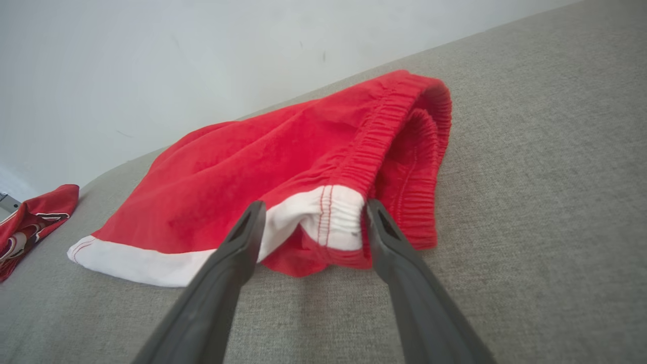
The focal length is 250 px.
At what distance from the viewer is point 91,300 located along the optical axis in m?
0.20

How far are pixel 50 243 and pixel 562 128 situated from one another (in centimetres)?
55.3

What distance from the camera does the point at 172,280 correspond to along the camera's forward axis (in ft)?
0.57

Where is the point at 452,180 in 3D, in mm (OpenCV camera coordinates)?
(74, -12, 141)

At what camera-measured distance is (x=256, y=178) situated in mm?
162

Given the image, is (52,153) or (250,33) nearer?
(250,33)

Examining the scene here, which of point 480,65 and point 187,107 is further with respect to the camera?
point 187,107

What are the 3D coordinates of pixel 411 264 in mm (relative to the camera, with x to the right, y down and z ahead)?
(27, 19, 75)

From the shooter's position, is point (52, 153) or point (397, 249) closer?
point (397, 249)

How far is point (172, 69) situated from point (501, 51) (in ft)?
1.90

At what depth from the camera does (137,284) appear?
0.19 metres

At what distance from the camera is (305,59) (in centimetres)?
47.4

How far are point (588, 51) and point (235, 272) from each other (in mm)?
289

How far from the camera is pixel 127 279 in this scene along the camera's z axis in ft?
0.63

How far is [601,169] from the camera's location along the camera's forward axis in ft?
0.38

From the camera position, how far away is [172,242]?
0.578 feet

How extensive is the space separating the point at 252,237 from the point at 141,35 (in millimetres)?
607

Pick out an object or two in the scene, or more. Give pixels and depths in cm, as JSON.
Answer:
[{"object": "shorts", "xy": [282, 167], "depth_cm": 16.0}]
